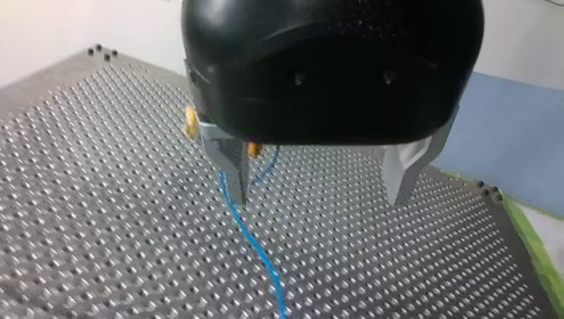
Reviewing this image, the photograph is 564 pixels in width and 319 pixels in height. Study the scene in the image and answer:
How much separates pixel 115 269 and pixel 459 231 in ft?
1.604

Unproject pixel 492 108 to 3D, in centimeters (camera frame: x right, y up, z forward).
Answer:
(55.4, 17.1, 109.0)

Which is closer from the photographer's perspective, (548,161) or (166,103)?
(166,103)

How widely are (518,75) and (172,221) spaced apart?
1081 millimetres

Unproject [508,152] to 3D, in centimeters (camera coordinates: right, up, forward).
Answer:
(56.2, 5.0, 102.7)

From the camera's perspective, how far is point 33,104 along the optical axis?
0.534m

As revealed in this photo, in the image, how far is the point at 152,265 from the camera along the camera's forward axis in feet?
1.266

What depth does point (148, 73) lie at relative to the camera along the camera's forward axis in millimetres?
721

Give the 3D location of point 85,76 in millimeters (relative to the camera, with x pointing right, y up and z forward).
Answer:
(-317, 151, 641)

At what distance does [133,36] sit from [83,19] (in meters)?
0.150

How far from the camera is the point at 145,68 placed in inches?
28.97

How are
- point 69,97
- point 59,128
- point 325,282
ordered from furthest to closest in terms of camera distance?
point 69,97
point 59,128
point 325,282

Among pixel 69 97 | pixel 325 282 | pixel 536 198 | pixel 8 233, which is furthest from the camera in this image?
pixel 536 198

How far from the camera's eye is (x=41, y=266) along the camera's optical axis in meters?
0.346

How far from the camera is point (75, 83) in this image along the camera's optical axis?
61.2cm

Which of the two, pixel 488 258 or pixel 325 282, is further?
pixel 488 258

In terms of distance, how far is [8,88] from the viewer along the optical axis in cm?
54.5

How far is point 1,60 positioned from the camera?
49.83 inches

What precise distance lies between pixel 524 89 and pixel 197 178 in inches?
38.95

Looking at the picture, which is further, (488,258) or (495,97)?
(495,97)

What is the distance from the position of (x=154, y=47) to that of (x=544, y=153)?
3.581 feet

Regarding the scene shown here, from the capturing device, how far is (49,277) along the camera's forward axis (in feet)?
1.118

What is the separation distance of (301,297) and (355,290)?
0.069 meters
